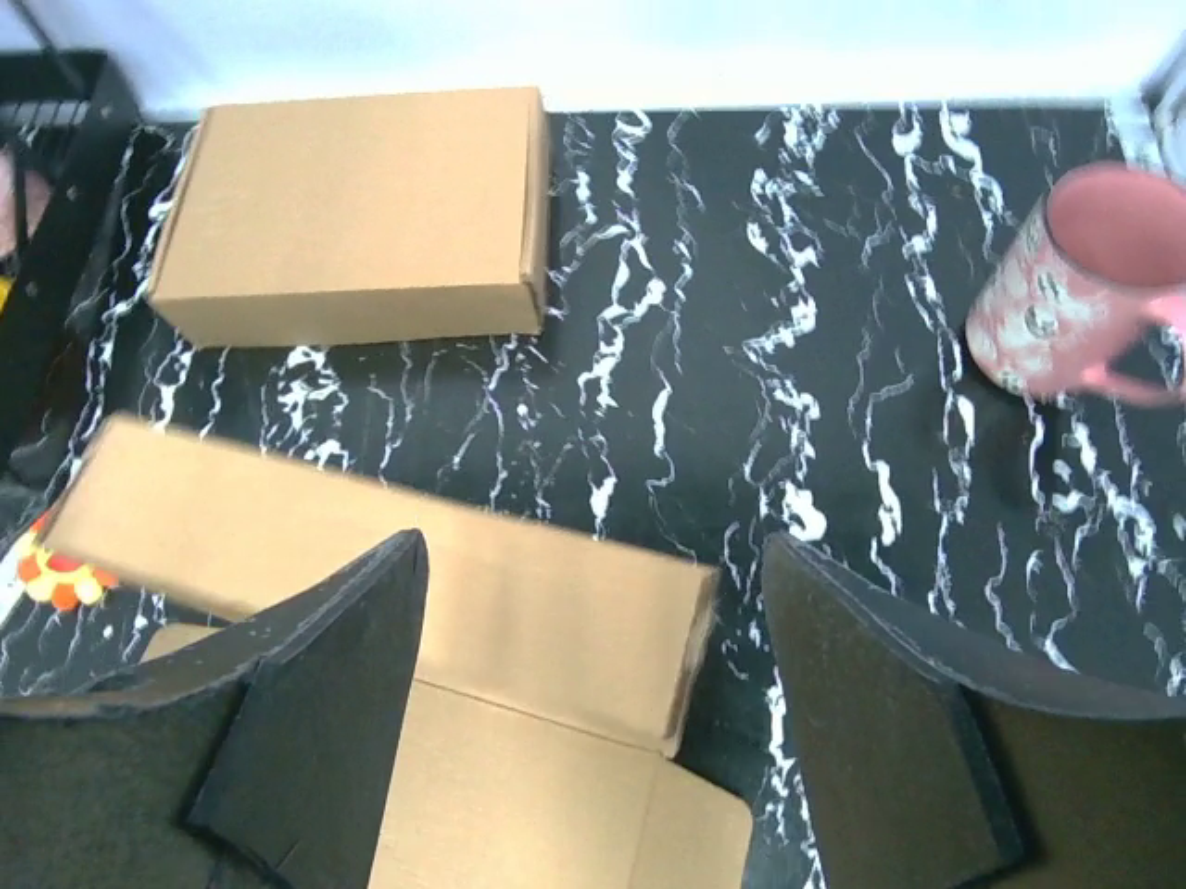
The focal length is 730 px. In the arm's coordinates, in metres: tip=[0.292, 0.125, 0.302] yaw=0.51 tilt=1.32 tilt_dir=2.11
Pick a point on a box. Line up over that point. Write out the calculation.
Box: at (367, 217)
Where the gripper would land: (631, 647)
Error right in the picture ≈ -0.181 m
Error up in the picture ≈ 0.312 m
Picture right, in the arm's axes = (cos(yaw), sin(yaw)) = (cos(0.51), sin(0.51)) = (0.873, 0.488)
Picture up, in the arm's axes = (-sin(yaw), cos(yaw)) = (-0.488, 0.873)
Move = error right × picture right + error up × picture up = -0.181 × (0.873, 0.488) + 0.312 × (-0.488, 0.873) = (-0.310, 0.184) m
New position = tip + move = (0.292, 0.125) + (-0.310, 0.184) = (-0.018, 0.309) m
Distance to move = √((-0.310)² + 0.184²) = 0.360 m
Lined up already (within 0.02 m)? 0.360 ≥ 0.02, so no
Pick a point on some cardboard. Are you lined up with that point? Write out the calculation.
Cardboard: at (504, 797)
Where the gripper would land: (631, 647)
Error right in the picture ≈ -0.084 m
Error up in the picture ≈ -0.046 m
Picture right, in the arm's axes = (cos(yaw), sin(yaw)) = (cos(0.51), sin(0.51)) = (0.873, 0.488)
Picture up, in the arm's axes = (-sin(yaw), cos(yaw)) = (-0.488, 0.873)
Move = error right × picture right + error up × picture up = -0.084 × (0.873, 0.488) + (-0.046) × (-0.488, 0.873) = (-0.051, -0.081) m
New position = tip + move = (0.292, 0.125) + (-0.051, -0.081) = (0.241, 0.044) m
Distance to move = √((-0.051)² + (-0.081)²) = 0.096 m
Lined up (within 0.02 m)? 0.096 ≥ 0.02, so no
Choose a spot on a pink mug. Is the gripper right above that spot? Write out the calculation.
Pink mug: at (1094, 269)
Where the gripper would land: (631, 647)
Error right in the picture ≈ 0.242 m
Error up in the picture ≈ 0.201 m
Picture right, in the arm's axes = (cos(yaw), sin(yaw)) = (cos(0.51), sin(0.51)) = (0.873, 0.488)
Picture up, in the arm's axes = (-sin(yaw), cos(yaw)) = (-0.488, 0.873)
Move = error right × picture right + error up × picture up = 0.242 × (0.873, 0.488) + 0.201 × (-0.488, 0.873) = (0.113, 0.294) m
New position = tip + move = (0.292, 0.125) + (0.113, 0.294) = (0.405, 0.419) m
Distance to move = √(0.113² + 0.294²) = 0.315 m
Lined up (within 0.02 m)? 0.315 ≥ 0.02, so no
